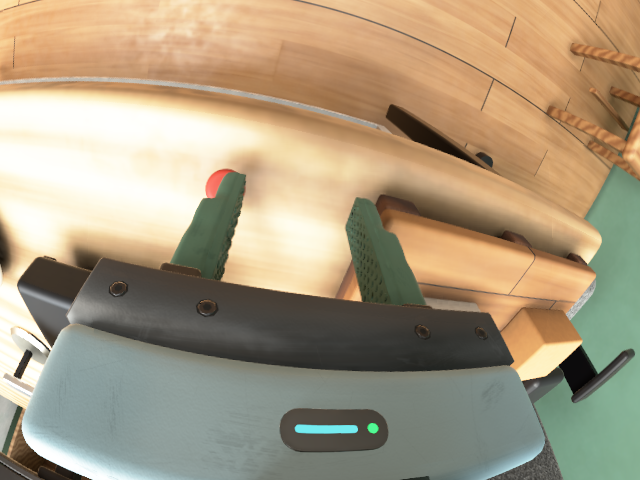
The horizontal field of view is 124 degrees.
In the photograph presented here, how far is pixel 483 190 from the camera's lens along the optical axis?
0.19 m

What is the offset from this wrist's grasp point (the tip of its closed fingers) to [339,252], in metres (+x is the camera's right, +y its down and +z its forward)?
(0.026, 0.029, 0.065)

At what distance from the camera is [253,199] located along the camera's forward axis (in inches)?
7.34

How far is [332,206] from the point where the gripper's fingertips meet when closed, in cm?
4.7

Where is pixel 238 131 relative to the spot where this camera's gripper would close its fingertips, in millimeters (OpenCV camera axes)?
(-36, -43, 8)

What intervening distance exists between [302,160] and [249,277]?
103 millimetres

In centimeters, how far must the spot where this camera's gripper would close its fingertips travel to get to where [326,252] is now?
7.3

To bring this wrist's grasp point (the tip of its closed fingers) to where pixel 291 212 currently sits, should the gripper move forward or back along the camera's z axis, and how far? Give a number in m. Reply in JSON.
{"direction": "forward", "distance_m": 0.043}

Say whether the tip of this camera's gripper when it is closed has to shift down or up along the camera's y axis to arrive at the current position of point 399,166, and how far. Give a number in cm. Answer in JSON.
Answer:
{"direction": "up", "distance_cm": 2.7}

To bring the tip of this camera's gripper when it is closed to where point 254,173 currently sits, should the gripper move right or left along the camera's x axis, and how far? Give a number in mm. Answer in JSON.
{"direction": "left", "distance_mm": 29}

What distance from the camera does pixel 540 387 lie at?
0.33 m

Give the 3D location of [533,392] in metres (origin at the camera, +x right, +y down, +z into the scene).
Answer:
(0.331, 0.237, 0.332)

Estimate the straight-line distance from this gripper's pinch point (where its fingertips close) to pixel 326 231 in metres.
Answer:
0.06

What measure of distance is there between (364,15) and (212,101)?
794 millimetres

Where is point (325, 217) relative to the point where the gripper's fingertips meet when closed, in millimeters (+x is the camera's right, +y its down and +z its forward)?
(15, 5, 47)

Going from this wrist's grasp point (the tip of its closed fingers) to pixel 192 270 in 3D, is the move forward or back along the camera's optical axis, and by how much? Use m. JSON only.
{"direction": "back", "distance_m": 0.075}

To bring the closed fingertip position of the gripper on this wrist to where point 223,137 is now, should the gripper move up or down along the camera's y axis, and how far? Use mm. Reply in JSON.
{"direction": "up", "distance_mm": 40}

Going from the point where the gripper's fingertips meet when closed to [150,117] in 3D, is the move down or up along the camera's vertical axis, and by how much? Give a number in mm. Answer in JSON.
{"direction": "up", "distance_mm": 54}

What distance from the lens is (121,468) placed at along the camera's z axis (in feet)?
0.09

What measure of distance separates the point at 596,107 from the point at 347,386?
1.57m
